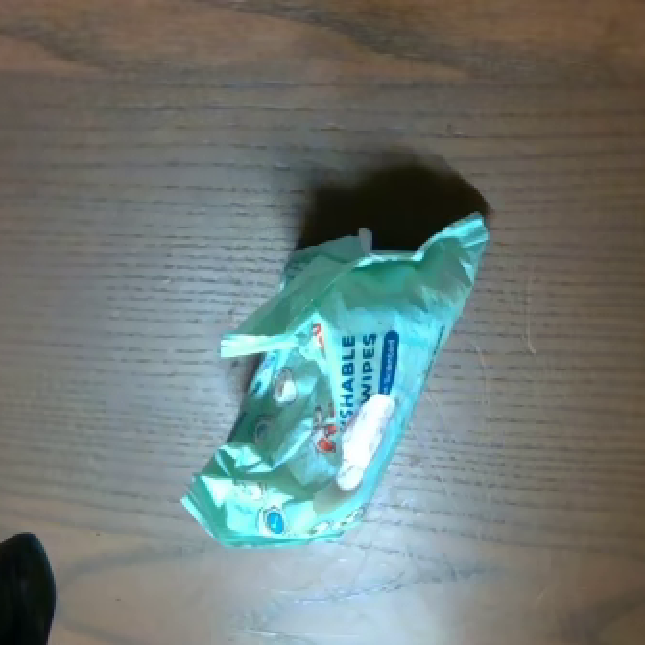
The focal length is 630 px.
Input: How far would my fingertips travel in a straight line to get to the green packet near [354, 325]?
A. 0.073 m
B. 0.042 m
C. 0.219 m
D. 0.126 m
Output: A.
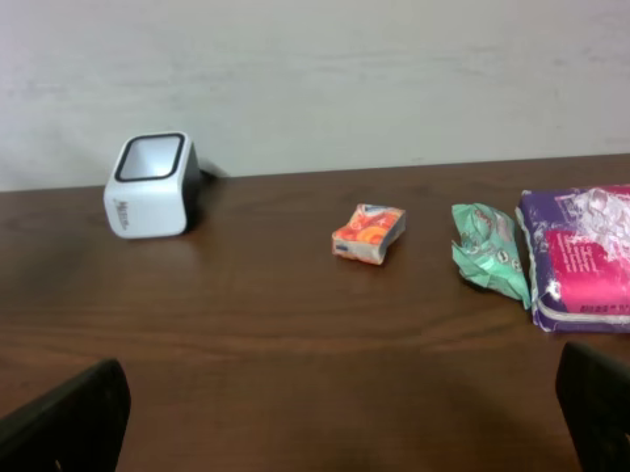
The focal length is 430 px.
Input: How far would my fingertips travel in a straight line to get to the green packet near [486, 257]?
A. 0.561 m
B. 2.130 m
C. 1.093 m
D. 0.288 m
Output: D.
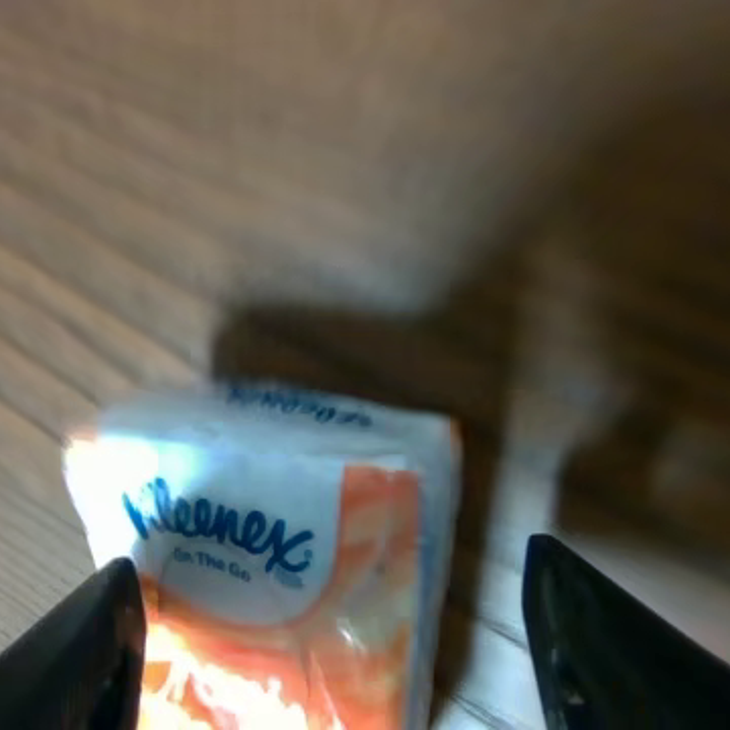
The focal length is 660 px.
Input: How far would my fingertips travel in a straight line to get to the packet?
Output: 0.020 m
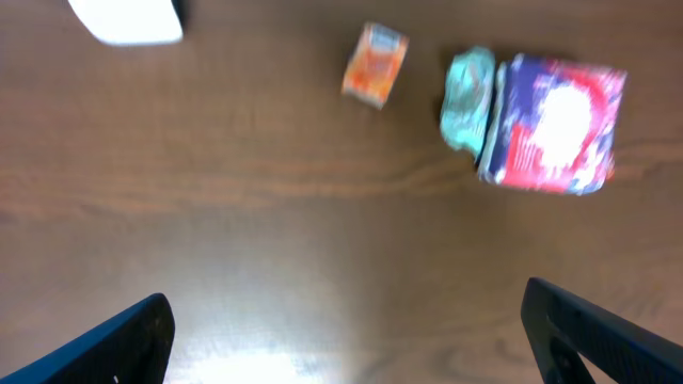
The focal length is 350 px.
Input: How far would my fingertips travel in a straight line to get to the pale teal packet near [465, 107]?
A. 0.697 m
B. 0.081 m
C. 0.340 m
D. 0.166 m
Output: C.
